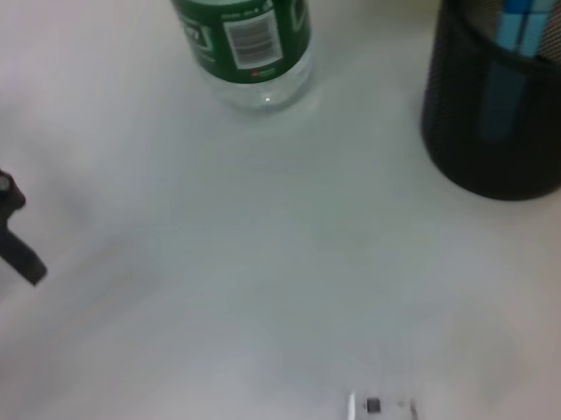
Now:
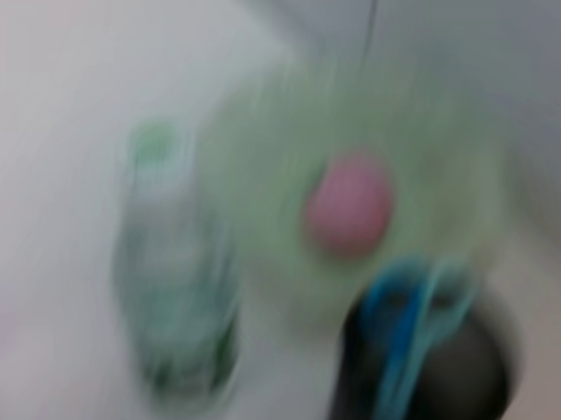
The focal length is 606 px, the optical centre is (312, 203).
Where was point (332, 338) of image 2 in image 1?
[437, 1]
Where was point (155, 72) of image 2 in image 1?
out of view
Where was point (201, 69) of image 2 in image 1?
out of view
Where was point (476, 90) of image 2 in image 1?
out of view
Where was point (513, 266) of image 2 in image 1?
out of view
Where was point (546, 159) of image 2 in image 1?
out of view
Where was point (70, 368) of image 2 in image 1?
[128, 45]
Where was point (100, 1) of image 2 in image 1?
out of view
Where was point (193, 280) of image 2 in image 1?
out of view
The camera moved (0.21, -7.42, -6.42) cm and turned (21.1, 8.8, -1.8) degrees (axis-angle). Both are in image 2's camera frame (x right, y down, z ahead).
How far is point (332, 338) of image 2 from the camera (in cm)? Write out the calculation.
Match in image 1: (437, 1)
Lens distortion: small
With the camera's turn undone = (437, 1) rotated by (-21.1, -8.8, 1.8) degrees = (340, 235)
Disparity in y = 235 − 338 = -103 px
Pixels from centre = 235 − 203 = 32 px
Depth = (focal length × move down − pixels from centre × move ahead) / disparity = (606 × (-7.42) − 32 × (-6.42)) / (-103) = (-4496.52 − (-205.44)) / (-103) = -4291.08 / (-103) = 41.7 cm
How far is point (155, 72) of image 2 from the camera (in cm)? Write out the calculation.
Match in image 1: out of view, so can't triangulate
Estimated depth ≈ 60.6 cm
